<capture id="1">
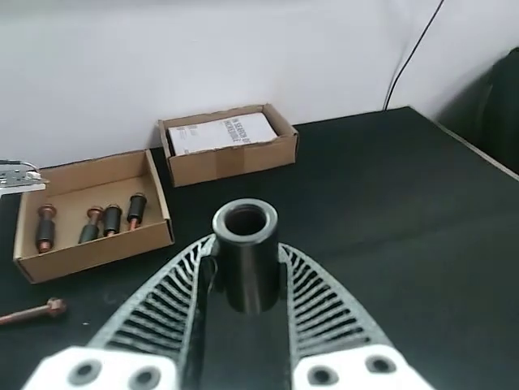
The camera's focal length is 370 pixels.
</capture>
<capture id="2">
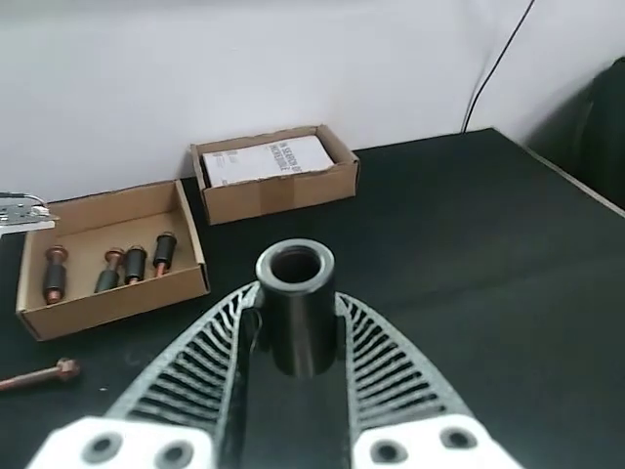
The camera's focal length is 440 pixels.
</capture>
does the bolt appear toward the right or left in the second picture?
left
